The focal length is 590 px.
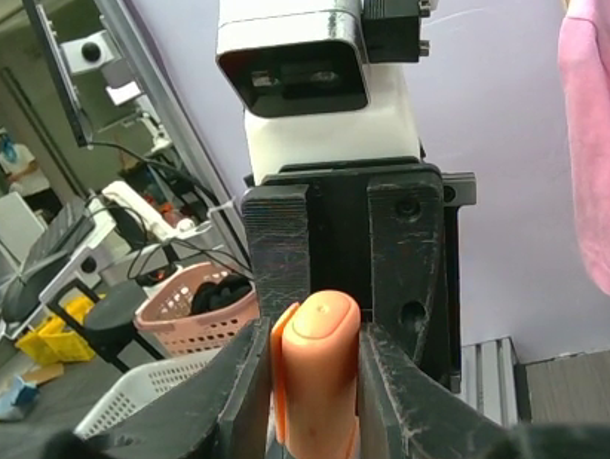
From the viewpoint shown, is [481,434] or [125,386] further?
[125,386]

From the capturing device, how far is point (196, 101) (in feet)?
2.494

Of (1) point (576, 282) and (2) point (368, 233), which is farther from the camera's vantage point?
(1) point (576, 282)

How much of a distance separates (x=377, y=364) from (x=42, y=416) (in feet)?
10.995

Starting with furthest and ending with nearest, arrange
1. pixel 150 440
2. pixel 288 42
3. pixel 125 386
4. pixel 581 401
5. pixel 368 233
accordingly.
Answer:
pixel 125 386
pixel 581 401
pixel 368 233
pixel 288 42
pixel 150 440

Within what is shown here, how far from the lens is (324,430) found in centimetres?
13.7

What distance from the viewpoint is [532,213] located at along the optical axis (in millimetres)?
715

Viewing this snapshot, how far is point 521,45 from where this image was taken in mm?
635

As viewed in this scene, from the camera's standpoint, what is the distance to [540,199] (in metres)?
0.705

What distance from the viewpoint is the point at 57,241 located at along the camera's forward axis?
0.759m

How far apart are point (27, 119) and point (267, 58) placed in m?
5.337

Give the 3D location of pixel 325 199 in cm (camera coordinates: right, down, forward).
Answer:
(0.7, -1.0, 19.6)

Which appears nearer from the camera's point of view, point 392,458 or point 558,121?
point 392,458

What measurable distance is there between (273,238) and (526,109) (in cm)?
55.9

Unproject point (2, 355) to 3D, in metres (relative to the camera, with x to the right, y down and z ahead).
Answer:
(-1.972, 0.824, 3.794)

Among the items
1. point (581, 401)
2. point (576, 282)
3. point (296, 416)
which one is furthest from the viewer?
point (576, 282)

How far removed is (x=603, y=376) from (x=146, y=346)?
1660 millimetres

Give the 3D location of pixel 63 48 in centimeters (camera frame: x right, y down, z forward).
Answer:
(-28.6, -21.4, 70.8)

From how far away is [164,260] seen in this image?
85.0 cm

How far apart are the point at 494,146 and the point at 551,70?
0.336ft

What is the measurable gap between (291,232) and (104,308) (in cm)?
187.2

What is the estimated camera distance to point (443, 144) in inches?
27.82

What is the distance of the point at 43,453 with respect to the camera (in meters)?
0.034
